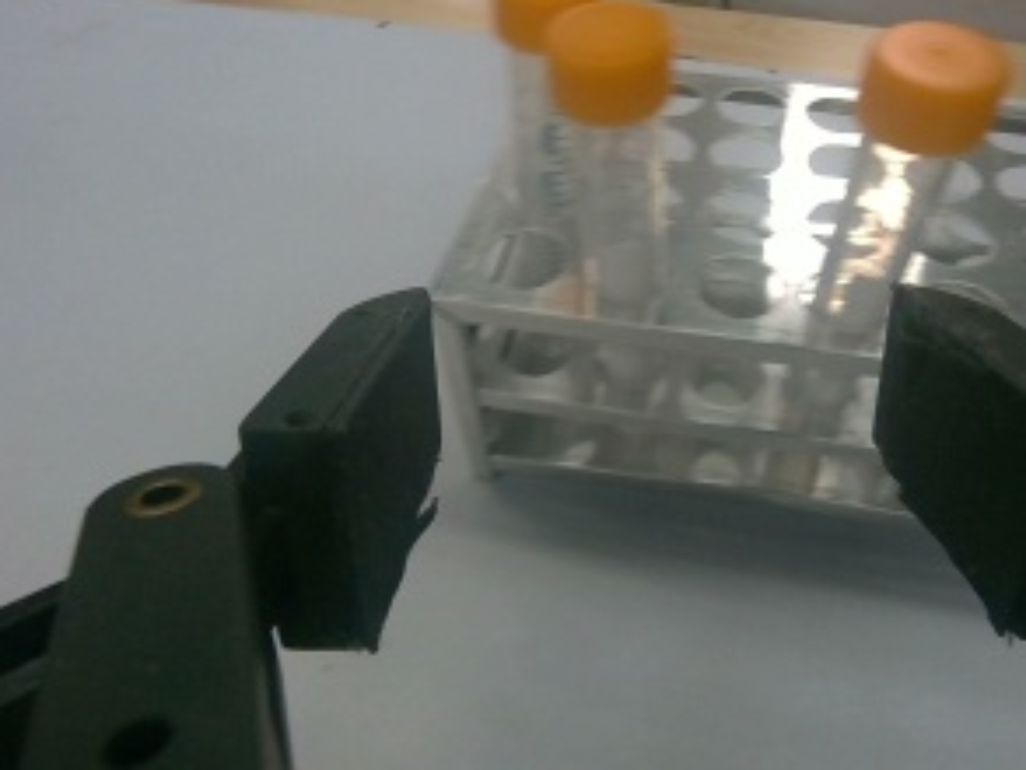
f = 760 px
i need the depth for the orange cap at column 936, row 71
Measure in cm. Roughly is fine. 11 centimetres.
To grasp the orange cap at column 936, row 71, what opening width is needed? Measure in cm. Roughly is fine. 2 centimetres.
